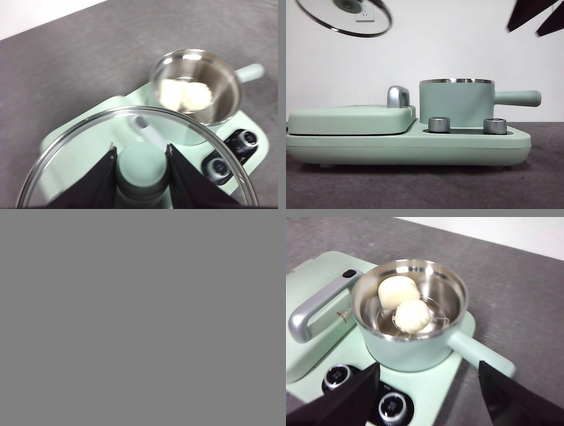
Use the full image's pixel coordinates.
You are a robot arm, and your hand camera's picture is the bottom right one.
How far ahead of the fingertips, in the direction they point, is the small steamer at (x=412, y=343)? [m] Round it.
That'd be 0.10m.
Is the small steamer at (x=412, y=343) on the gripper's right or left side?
Going by the photo, left.
